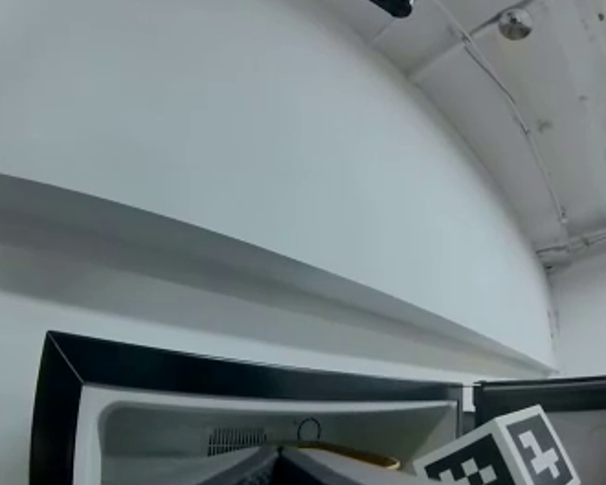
Q: Which is closer to the camera if you compare point (26, 313) and point (428, 125)?
A: point (26, 313)
Q: Which lies at a shorter distance from the camera: point (476, 327) or point (305, 386)?
A: point (305, 386)
Q: Checking: how far is point (355, 351) from my camera right now?
A: about 826 mm
Q: Give the depth of point (314, 129) relative to the camera.
A: about 820 mm
Q: Find the distance between point (144, 274) and the camera.
A: about 529 mm
Q: how far away is point (144, 274) from point (476, 327)
A: about 1287 mm
